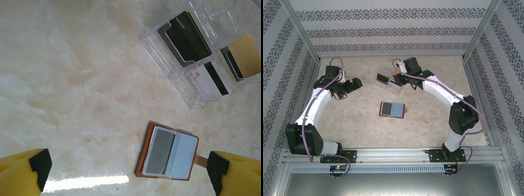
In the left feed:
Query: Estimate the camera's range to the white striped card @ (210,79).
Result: About 0.313 meters.
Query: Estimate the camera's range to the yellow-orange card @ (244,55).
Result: About 0.289 meters.
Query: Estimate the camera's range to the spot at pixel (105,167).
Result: About 0.271 meters.
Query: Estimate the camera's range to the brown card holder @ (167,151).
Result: About 0.326 meters.
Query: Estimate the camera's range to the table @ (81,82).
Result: About 0.244 meters.
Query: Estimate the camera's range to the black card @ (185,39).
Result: About 0.271 meters.
